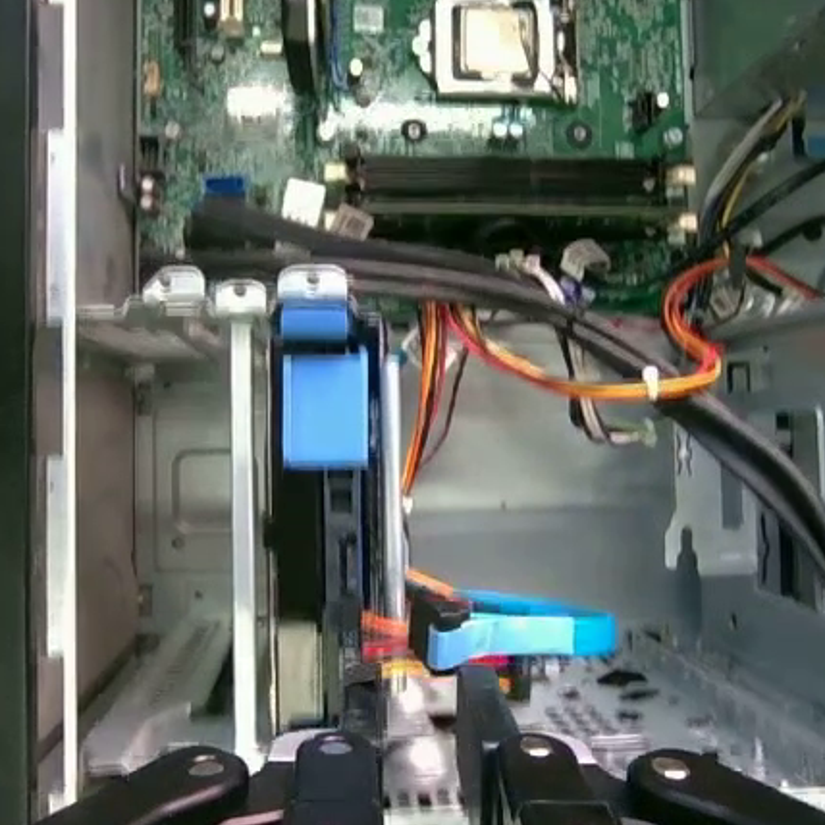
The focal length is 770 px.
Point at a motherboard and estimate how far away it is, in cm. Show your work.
Location: (425, 81)
Opposite edges: (137, 93), (687, 93)
Apparent span = 687 - 137 = 550 px
Physical span: about 24.6 cm
Depth = focal length * physical span / apparent span = 770 * 24.6 / 550 = 34.4 cm
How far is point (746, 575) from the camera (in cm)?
30.1
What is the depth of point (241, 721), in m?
0.187
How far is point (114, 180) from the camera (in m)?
0.290
